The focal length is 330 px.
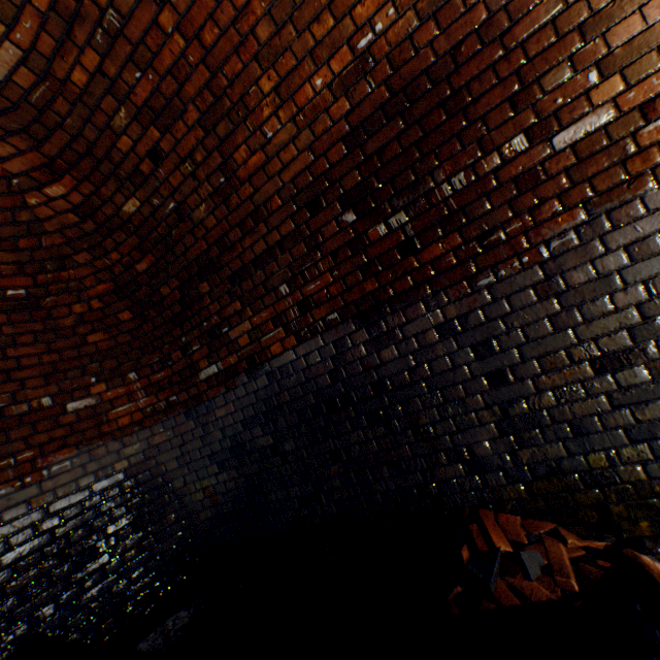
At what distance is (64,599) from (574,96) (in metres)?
4.54

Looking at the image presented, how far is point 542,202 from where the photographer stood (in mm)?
1706

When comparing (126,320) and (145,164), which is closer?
(145,164)

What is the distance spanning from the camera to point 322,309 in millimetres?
2375

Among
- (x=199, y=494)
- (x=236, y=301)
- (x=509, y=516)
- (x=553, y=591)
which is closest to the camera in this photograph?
(x=553, y=591)

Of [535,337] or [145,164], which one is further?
[145,164]

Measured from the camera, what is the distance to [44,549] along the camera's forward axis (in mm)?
2484

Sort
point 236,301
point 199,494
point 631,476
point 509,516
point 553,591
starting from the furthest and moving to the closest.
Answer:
point 199,494 → point 236,301 → point 509,516 → point 631,476 → point 553,591

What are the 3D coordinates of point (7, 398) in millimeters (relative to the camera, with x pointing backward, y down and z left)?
(-2605, 541, 2544)

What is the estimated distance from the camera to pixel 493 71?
168 centimetres

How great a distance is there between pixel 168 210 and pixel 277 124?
1125mm

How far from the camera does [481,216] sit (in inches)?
72.5

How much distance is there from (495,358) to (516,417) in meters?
0.35

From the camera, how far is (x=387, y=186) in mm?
2025

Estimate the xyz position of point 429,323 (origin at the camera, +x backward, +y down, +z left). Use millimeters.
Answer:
(-2049, -42, -618)

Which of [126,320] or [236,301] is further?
[126,320]

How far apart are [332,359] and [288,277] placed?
0.69 metres

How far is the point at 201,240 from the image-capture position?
265 centimetres

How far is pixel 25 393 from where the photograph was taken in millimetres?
2703

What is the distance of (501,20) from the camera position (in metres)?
1.61

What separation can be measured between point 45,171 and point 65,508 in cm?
263

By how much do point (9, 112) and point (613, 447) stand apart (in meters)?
4.13

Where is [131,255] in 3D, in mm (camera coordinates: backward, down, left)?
(-2898, -657, 1744)
